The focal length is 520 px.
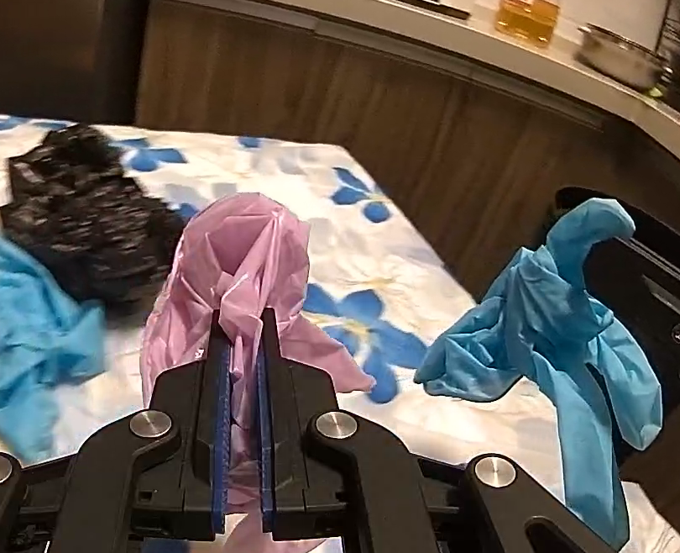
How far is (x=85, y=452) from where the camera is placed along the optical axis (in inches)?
2.72

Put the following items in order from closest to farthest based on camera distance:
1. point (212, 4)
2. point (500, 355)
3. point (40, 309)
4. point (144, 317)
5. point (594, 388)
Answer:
point (594, 388) → point (500, 355) → point (40, 309) → point (144, 317) → point (212, 4)

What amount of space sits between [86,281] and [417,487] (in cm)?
20.8

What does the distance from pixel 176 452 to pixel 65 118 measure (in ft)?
3.05

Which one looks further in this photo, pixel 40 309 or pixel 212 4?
pixel 212 4

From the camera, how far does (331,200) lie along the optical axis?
1.577 feet

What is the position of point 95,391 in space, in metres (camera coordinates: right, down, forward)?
(-0.111, 0.057, 0.215)

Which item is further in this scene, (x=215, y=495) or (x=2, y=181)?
(x=2, y=181)

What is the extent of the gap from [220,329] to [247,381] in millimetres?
14

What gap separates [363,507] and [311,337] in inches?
3.16

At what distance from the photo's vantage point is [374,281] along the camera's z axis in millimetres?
382

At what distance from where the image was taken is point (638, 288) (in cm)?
12.4

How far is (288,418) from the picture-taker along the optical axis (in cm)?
8.7

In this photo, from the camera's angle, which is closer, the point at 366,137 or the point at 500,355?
the point at 500,355

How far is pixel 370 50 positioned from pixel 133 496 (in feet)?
2.89

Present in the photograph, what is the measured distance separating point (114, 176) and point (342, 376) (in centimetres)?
19.9

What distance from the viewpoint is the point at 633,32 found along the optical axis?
1.23 metres

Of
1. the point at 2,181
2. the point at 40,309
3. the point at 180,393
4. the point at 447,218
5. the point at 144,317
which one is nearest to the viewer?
the point at 180,393

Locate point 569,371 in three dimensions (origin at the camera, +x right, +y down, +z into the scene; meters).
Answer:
(0.077, 0.033, 0.156)

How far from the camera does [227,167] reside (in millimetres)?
472

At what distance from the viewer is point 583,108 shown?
2.807 feet

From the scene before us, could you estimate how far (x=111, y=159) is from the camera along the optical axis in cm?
31.4

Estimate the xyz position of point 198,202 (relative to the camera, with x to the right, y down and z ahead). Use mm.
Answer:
(-110, -57, 384)
